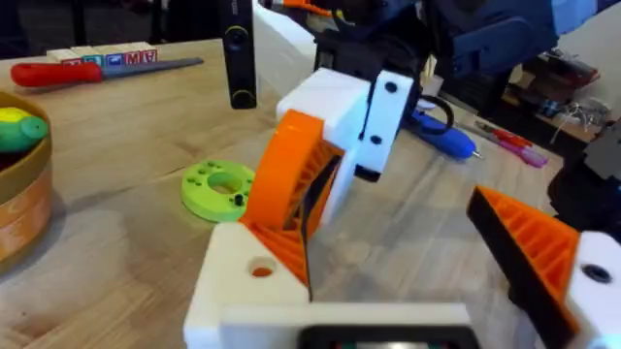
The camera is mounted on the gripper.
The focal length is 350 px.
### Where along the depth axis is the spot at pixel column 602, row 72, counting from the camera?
199.6 cm

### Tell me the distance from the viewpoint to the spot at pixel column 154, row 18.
254.0 cm

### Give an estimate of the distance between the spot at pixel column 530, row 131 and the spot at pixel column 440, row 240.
173.4 cm

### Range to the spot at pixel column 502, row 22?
23.5 cm

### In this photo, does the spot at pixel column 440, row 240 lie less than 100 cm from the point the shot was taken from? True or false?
true

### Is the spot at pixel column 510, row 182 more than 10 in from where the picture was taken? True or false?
true

